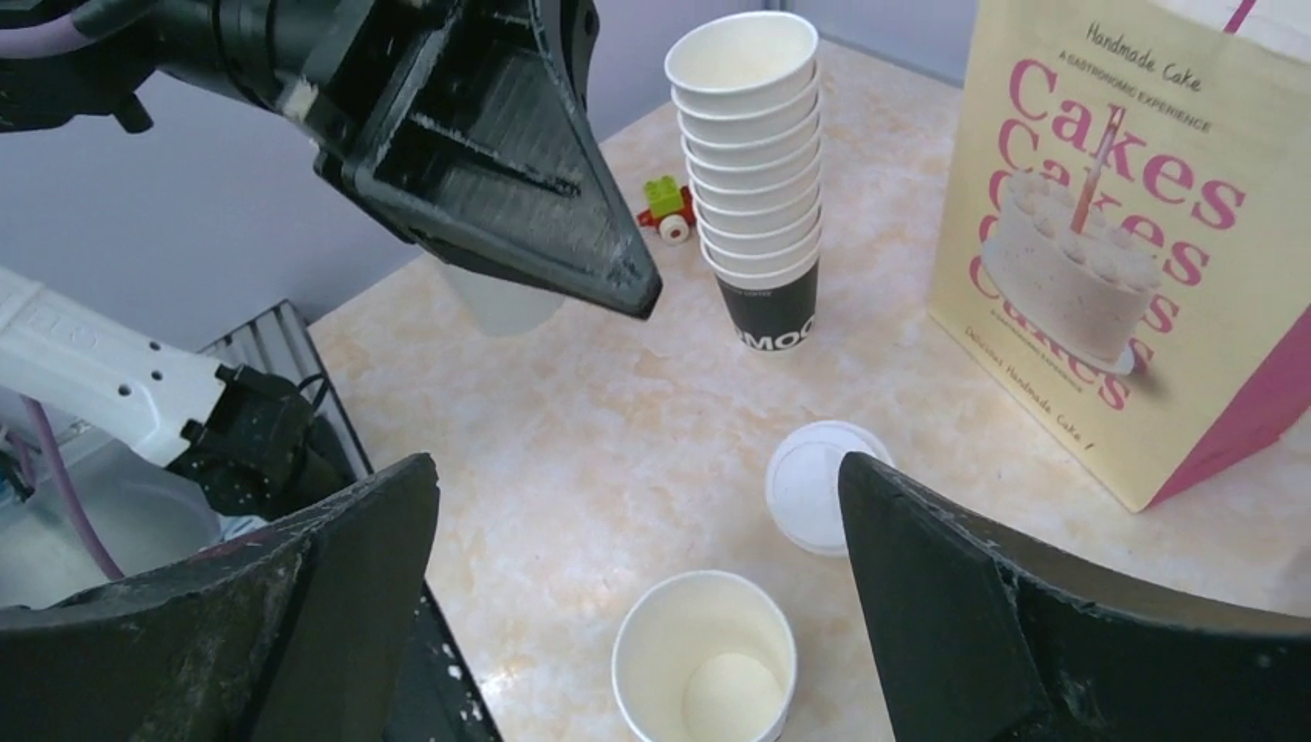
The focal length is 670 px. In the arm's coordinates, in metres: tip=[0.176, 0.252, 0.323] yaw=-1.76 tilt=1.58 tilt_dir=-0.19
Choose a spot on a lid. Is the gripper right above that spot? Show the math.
Lid: at (812, 449)
Going straight down, the gripper lands: below the image
Error right in the image ~ 0.054 m
Error up in the image ~ 0.184 m
Image right, in the arm's axes = (cos(yaw), sin(yaw)) = (cos(-1.76), sin(-1.76)) = (-0.188, -0.982)
Image up, in the arm's axes = (-sin(yaw), cos(yaw)) = (0.982, -0.188)
Move = error right * image right + error up * image up = 0.054 * (-0.188, -0.982) + 0.184 * (0.982, -0.188) = (0.171, -0.088) m
New position = tip + move = (0.176, 0.252) + (0.171, -0.088) = (0.347, 0.164) m
Length of the move = sqrt(0.171**2 + (-0.088)**2) = 0.192 m
Lined up (within 0.02 m)? 0.192 >= 0.02, so no
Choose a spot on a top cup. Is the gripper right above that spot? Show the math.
Top cup: at (739, 65)
Going straight down, the gripper lands: below the image
Error right in the image ~ 0.041 m
Error up in the image ~ 0.327 m
Image right, in the arm's axes = (cos(yaw), sin(yaw)) = (cos(-1.76), sin(-1.76)) = (-0.188, -0.982)
Image up, in the arm's axes = (-sin(yaw), cos(yaw)) = (0.982, -0.188)
Move = error right * image right + error up * image up = 0.041 * (-0.188, -0.982) + 0.327 * (0.982, -0.188) = (0.313, -0.102) m
New position = tip + move = (0.176, 0.252) + (0.313, -0.102) = (0.489, 0.150) m
Length of the move = sqrt(0.313**2 + (-0.102)**2) = 0.329 m
Lined up (within 0.02 m)? 0.329 >= 0.02, so no
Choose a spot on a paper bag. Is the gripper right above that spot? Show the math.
Paper bag: at (1121, 269)
Going straight down, the gripper lands: below the image
Error right in the image ~ 0.218 m
Error up in the image ~ 0.183 m
Image right, in the arm's axes = (cos(yaw), sin(yaw)) = (cos(-1.76), sin(-1.76)) = (-0.188, -0.982)
Image up, in the arm's axes = (-sin(yaw), cos(yaw)) = (0.982, -0.188)
Move = error right * image right + error up * image up = 0.218 * (-0.188, -0.982) + 0.183 * (0.982, -0.188) = (0.139, -0.248) m
New position = tip + move = (0.176, 0.252) + (0.139, -0.248) = (0.315, 0.004) m
Length of the move = sqrt(0.139**2 + (-0.248)**2) = 0.284 m
Lined up (within 0.02 m)? 0.284 >= 0.02, so no
